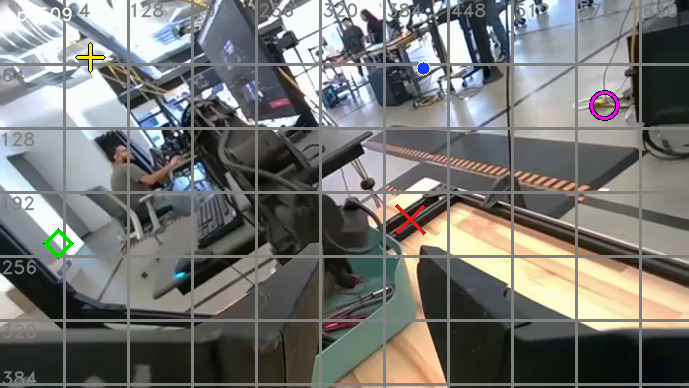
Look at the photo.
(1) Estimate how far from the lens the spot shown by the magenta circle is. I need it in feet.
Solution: About 8.7 ft
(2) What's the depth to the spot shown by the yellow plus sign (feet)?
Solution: About 15.2 ft
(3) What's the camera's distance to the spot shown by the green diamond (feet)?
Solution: About 16.0 ft
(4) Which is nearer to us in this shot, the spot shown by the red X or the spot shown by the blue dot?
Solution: The spot shown by the red X
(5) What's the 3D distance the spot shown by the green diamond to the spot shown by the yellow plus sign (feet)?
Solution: About 8.6 ft
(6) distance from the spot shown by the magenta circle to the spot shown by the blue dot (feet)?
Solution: About 9.7 ft
